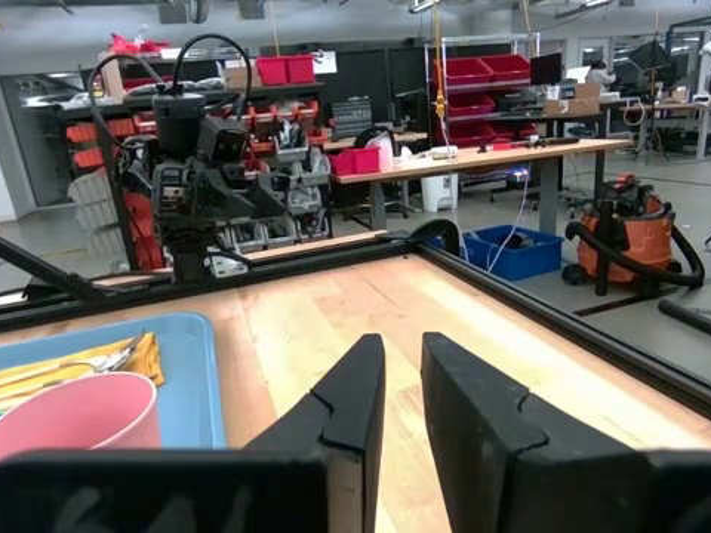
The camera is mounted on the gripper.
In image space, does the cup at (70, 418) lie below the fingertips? Yes.
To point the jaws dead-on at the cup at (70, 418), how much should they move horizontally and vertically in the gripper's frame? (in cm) Shift 17.1 cm to the left and 11.9 cm down.
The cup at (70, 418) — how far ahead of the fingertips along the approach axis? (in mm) Roughly 127 mm.
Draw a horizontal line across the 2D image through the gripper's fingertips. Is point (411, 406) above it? No.
